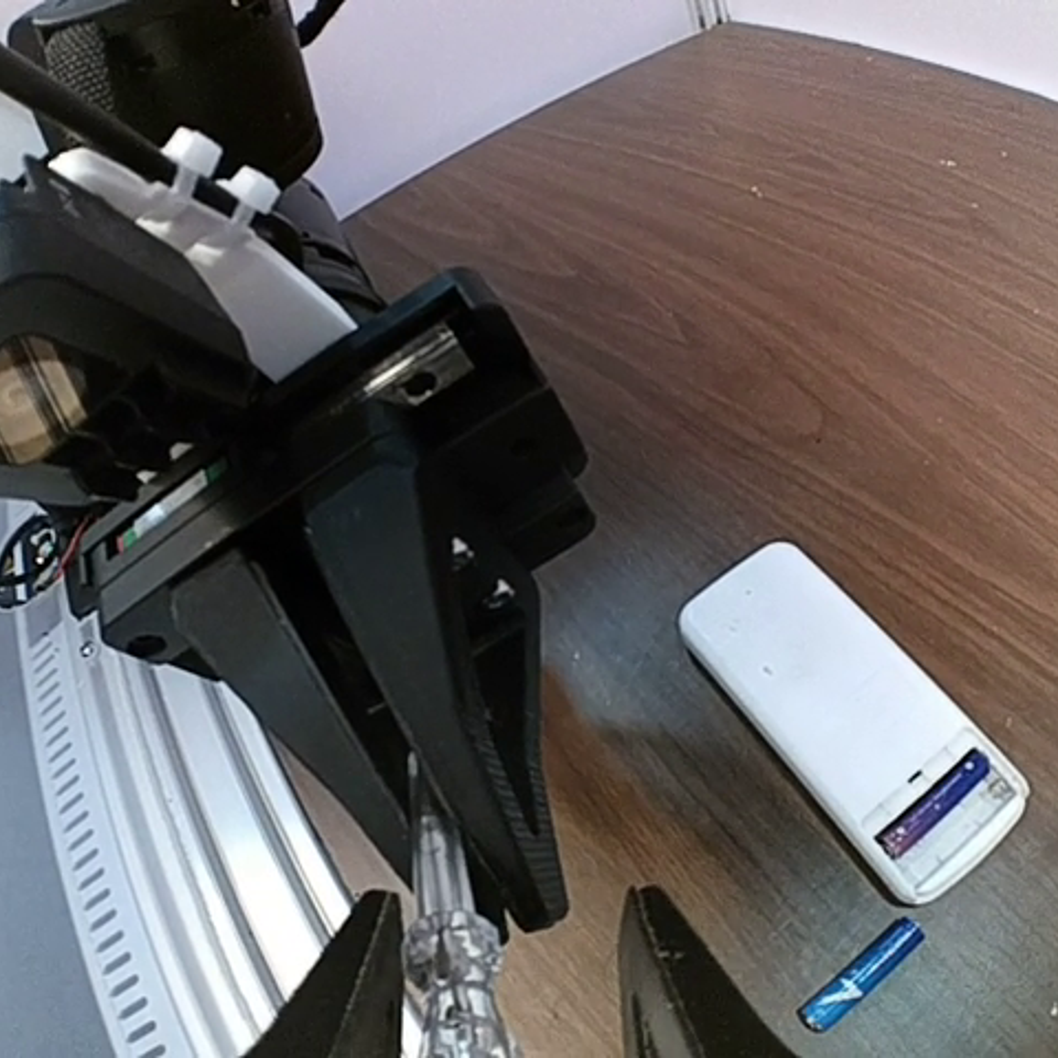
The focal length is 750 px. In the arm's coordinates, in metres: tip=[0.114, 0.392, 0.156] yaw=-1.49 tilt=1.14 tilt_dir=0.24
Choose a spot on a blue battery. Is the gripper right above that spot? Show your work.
Blue battery: pixel (902, 935)
Going straight down, the gripper lands at: (512, 925)
Gap right in the image ≈ 0.074 m
Gap up in the image ≈ 0.002 m
Image right, in the arm's axes = (cos(yaw), sin(yaw)) = (cos(-1.49), sin(-1.49)) = (0.081, -0.997)
Image up, in the arm's axes = (-sin(yaw), cos(yaw)) = (0.997, 0.081)
Move = gap right · image right + gap up · image up = 0.074 · (0.081, -0.997) + 0.002 · (0.997, 0.081) = (0.008, -0.074) m
Target = tip + move = (0.114, 0.392) + (0.008, -0.074) = (0.122, 0.318) m
Length of the move = √(0.008² + (-0.074)²) = 0.074 m
Lined up (within 0.02 m)? 0.074 ≥ 0.02, so no
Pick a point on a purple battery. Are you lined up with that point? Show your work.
Purple battery: pixel (918, 821)
Going straight down, the gripper lands at: (512, 925)
Gap right in the image ≈ 0.085 m
Gap up in the image ≈ 0.035 m
Image right, in the arm's axes = (cos(yaw), sin(yaw)) = (cos(-1.49), sin(-1.49)) = (0.081, -0.997)
Image up, in the arm's axes = (-sin(yaw), cos(yaw)) = (0.997, 0.081)
Move = gap right · image right + gap up · image up = 0.085 · (0.081, -0.997) + 0.035 · (0.997, 0.081) = (0.042, -0.082) m
Target = tip + move = (0.114, 0.392) + (0.042, -0.082) = (0.156, 0.310) m
Length of the move = √(0.042² + (-0.082)²) = 0.092 m
Lined up (within 0.02 m)? 0.092 ≥ 0.02, so no
